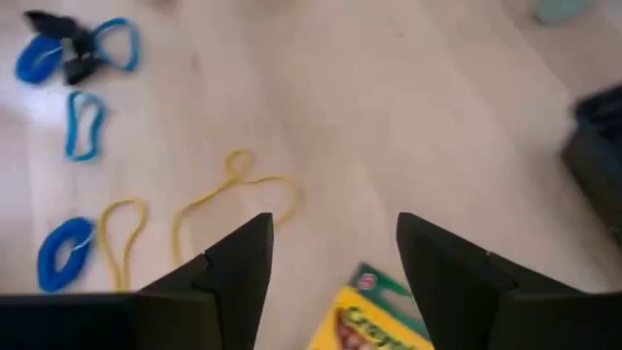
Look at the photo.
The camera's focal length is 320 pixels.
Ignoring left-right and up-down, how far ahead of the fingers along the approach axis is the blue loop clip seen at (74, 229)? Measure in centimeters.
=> 12.6 cm.
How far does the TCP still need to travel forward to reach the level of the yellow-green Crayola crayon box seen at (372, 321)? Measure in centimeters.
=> 4.8 cm.
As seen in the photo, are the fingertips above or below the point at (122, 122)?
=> Below.
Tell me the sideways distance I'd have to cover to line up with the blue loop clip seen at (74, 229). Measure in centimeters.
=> Left 20.2 cm.
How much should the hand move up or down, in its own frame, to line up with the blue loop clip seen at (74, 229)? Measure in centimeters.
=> Down 7.7 cm.
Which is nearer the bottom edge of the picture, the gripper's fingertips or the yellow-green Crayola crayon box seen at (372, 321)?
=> The yellow-green Crayola crayon box seen at (372, 321).
